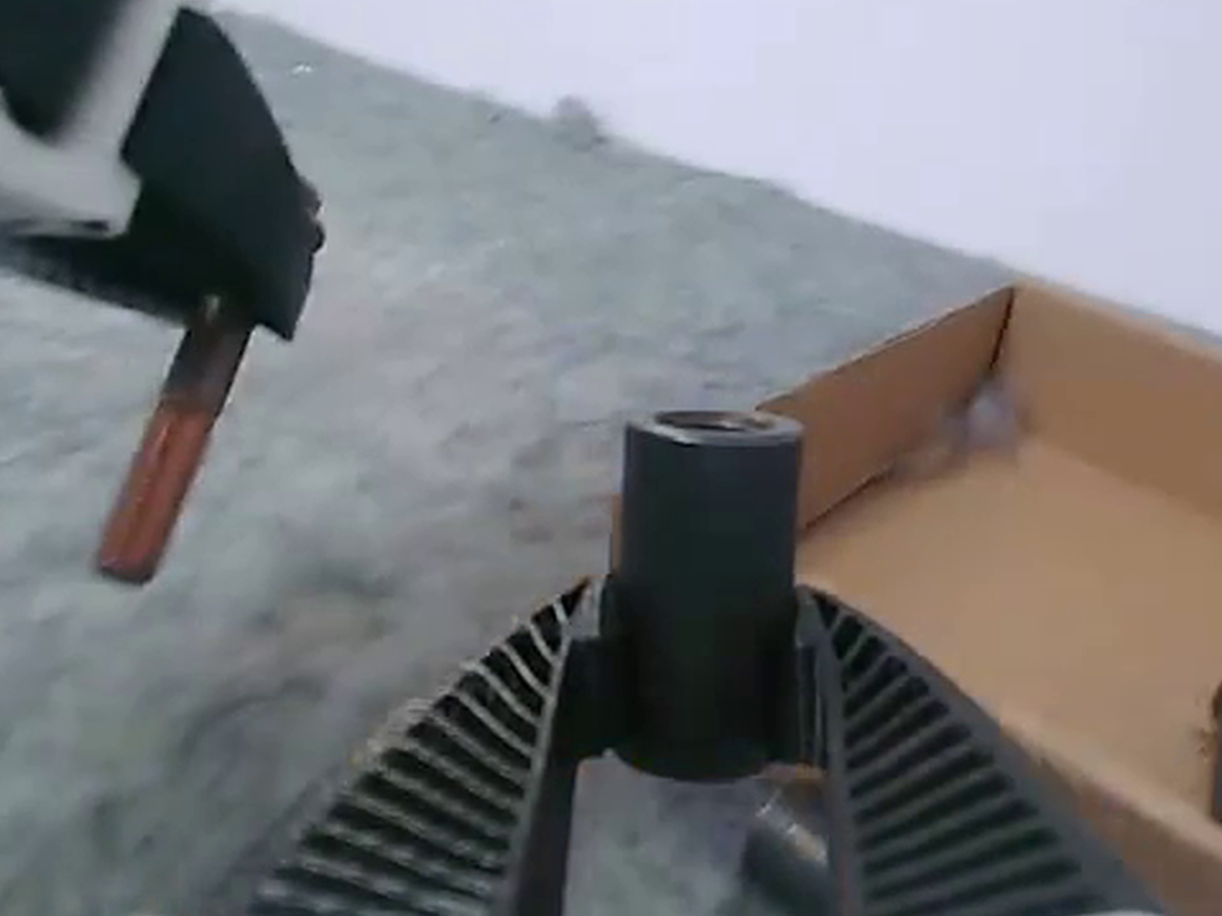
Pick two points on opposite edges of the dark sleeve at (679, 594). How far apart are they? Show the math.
Real span ≈ 1.9 cm
Endpoints: (613, 593), (794, 597)
Span in the image = √((794 − 613)² + (597 − 593)²) = 181 px
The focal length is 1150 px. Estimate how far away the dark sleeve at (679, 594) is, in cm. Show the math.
Depth = focal length × real span / span in the image = 1150 × 1.9 / 181 = 12.1 cm
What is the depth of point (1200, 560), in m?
0.281
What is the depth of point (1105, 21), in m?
0.408
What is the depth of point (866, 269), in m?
0.434
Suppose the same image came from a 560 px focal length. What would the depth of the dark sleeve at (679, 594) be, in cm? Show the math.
Depth = focal length × real span / span in the image = 560 × 1.9 / 181 = 5.9 cm
